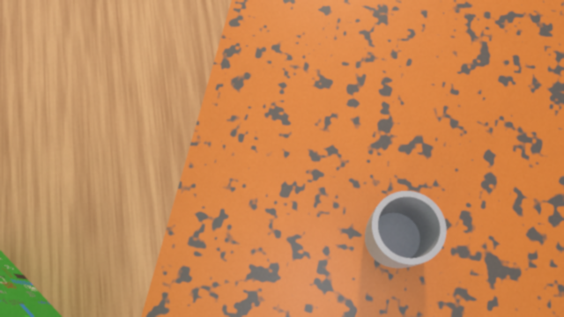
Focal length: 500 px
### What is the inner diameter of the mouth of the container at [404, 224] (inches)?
1.3 inches

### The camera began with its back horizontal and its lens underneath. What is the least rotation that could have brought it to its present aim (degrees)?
17 deg

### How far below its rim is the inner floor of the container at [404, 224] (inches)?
1.4 inches

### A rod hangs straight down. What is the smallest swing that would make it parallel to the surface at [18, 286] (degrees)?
0 deg

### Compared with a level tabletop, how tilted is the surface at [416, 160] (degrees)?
0 deg

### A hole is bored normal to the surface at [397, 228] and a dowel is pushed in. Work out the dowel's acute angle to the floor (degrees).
90 deg

